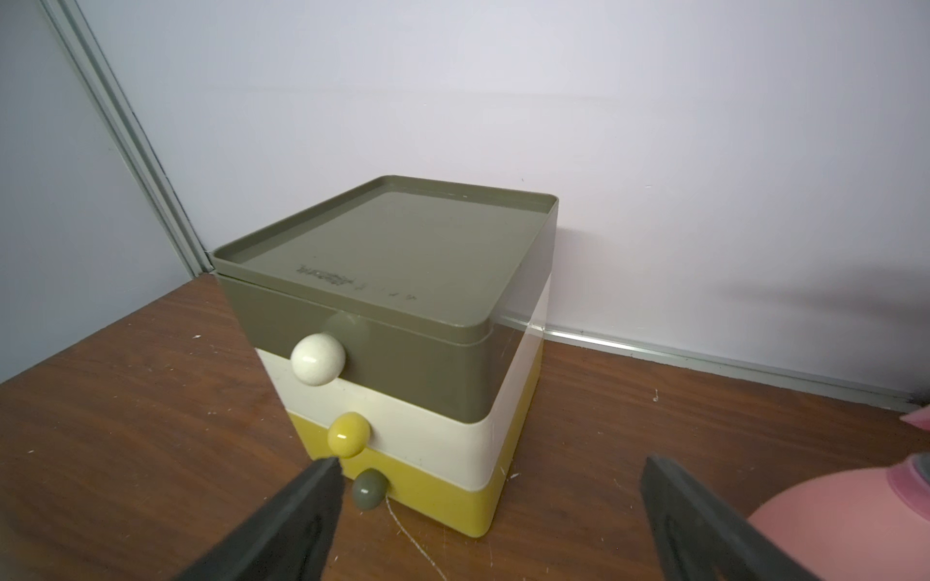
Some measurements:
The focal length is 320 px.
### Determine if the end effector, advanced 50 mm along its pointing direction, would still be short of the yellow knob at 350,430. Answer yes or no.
yes

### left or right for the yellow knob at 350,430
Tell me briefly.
Confirmed: left.

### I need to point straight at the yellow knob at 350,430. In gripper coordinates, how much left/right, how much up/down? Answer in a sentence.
The gripper should go 91 mm to the left and 92 mm down.

